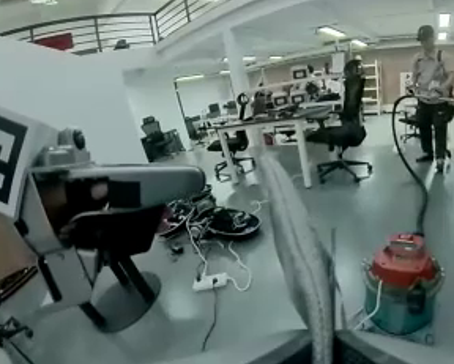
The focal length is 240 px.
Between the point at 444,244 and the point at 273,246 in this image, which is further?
the point at 273,246

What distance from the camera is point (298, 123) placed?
7.372ft

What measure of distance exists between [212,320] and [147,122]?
634.4cm

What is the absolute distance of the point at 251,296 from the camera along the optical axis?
129.9cm

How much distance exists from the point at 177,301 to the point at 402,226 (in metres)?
1.65

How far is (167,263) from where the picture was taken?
194.8 centimetres

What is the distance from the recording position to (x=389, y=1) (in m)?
2.91

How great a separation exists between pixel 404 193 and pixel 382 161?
102.3 centimetres

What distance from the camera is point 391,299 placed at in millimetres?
601

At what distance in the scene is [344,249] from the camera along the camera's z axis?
1.37m

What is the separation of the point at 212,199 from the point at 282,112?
1.25 m

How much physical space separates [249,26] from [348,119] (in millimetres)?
3424

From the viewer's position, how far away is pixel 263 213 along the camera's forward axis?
2231 mm

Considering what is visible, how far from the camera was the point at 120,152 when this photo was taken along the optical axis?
14.371 ft

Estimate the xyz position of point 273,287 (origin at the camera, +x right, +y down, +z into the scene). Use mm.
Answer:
(241, 622, 1303)

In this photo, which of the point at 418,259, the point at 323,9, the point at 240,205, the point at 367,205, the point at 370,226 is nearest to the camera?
the point at 418,259

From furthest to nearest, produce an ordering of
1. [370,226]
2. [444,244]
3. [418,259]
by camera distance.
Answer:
[370,226] > [444,244] > [418,259]

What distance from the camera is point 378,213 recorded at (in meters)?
1.59

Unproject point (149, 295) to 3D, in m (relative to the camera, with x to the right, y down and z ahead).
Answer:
(-0.572, 0.737, 1.594)

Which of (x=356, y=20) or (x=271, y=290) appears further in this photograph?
(x=356, y=20)

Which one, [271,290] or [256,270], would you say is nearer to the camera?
[271,290]

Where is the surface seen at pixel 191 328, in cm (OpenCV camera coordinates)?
(-24.8, 78.7, 123.2)

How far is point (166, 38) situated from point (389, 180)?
5918 mm
